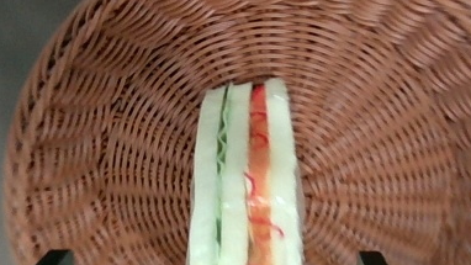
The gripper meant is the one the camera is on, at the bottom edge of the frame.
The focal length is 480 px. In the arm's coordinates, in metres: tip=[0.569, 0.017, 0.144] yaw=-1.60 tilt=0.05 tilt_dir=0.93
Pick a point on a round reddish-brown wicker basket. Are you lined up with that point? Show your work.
Round reddish-brown wicker basket: at (422, 120)
Where the gripper would land: (233, 200)
Error right in the picture ≈ 0.106 m
Error up in the picture ≈ 0.026 m
Picture right, in the arm's axes = (cos(yaw), sin(yaw)) = (cos(-1.60), sin(-1.60)) = (-0.029, -1.000)
Picture up, in the arm's axes = (-sin(yaw), cos(yaw)) = (1.000, -0.029)
Move = error right × picture right + error up × picture up = 0.106 × (-0.029, -1.000) + 0.026 × (1.000, -0.029) = (0.023, -0.107) m
Target = tip + move = (0.569, 0.017) + (0.023, -0.107) = (0.592, -0.090) m
Distance to move = √(0.023² + (-0.107)²) = 0.109 m
Lined up (within 0.02 m)? 0.109 ≥ 0.02, so no
